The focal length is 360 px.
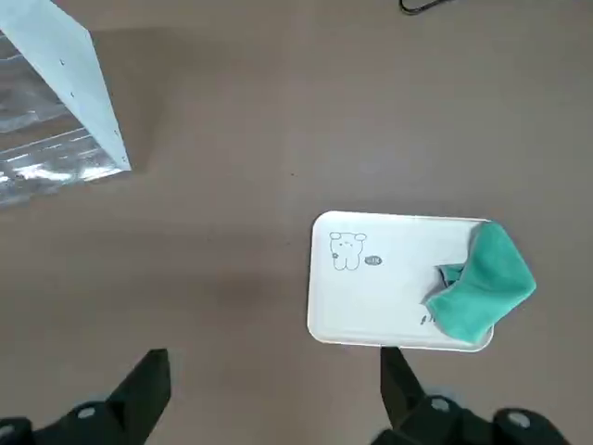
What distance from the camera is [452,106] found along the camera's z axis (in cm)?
57.2

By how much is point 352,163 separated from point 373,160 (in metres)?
0.035

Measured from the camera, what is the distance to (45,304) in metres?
0.615

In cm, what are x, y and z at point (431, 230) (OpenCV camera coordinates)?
(21.9, 1.0, 58.6)

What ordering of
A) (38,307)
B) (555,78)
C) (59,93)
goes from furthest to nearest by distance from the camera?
(38,307) > (555,78) > (59,93)

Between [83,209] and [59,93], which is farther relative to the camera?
[83,209]

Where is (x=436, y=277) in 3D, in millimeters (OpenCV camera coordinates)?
(230, 89, 592)

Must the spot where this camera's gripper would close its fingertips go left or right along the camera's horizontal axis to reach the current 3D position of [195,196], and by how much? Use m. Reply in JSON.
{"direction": "left", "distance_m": 0.160}

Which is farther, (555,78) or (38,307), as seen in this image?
(38,307)

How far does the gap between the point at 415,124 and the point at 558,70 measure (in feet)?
0.775

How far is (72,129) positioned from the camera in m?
0.592

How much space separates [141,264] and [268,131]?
0.310 meters

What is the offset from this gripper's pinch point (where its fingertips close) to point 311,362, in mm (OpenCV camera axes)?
(32, 180, 453)

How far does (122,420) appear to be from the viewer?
0.102 metres

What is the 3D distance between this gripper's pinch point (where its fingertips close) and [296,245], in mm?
440

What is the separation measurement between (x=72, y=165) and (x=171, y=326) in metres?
0.317

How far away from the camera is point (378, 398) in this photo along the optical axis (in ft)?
1.998

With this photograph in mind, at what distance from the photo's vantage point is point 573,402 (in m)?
0.599

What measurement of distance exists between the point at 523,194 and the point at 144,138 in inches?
24.68

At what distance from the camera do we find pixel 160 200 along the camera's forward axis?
0.597 meters

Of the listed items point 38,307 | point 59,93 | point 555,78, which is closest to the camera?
point 59,93

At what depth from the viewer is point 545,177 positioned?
57.5 cm

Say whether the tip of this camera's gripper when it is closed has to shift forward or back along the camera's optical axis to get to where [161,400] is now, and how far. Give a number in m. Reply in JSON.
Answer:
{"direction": "back", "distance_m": 0.028}

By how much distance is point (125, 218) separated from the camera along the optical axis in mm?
601

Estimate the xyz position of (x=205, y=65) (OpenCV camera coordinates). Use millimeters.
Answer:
(-150, -258, 579)

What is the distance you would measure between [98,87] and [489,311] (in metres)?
0.703

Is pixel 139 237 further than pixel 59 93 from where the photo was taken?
Yes
